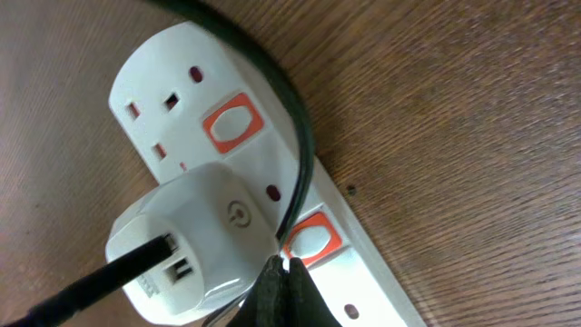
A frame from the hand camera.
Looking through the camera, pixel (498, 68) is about 0.094 m away.
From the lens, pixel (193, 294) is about 0.094 m away.
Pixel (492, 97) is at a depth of 0.097 m.
